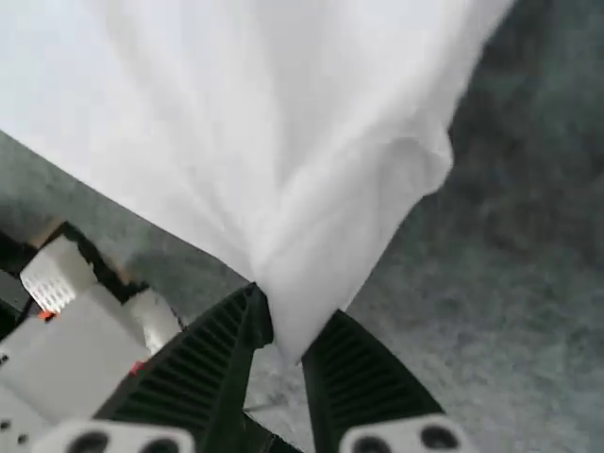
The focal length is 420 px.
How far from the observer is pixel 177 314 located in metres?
0.219

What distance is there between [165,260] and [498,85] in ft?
0.506

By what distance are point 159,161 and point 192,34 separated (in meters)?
0.053

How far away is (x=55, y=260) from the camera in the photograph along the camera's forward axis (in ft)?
0.705

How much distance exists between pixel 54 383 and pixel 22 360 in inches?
0.63

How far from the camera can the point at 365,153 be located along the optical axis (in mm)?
112

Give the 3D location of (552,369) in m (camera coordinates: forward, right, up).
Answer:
(0.142, 0.081, -0.047)

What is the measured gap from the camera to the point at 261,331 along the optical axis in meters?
0.120

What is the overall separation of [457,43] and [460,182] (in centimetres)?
3.8

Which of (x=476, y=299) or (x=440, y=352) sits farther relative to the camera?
(x=440, y=352)

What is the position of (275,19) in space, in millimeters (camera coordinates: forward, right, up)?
(107, -9, 52)

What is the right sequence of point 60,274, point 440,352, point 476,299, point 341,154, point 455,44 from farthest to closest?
point 60,274 > point 440,352 > point 476,299 > point 341,154 > point 455,44

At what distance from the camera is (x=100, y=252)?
0.709ft

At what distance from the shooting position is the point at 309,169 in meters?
0.122

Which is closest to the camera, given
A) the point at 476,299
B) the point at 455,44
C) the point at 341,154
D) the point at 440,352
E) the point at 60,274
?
the point at 455,44

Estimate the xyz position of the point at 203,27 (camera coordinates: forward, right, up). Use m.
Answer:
(0.118, -0.030, 0.055)

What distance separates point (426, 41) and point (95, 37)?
10.5 cm

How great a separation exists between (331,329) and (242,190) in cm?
5.7

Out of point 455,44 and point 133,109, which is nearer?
point 455,44

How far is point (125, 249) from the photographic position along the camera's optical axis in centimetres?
20.4

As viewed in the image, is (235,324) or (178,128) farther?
(178,128)

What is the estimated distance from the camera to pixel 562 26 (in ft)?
0.280

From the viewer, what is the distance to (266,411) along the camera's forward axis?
25.5cm
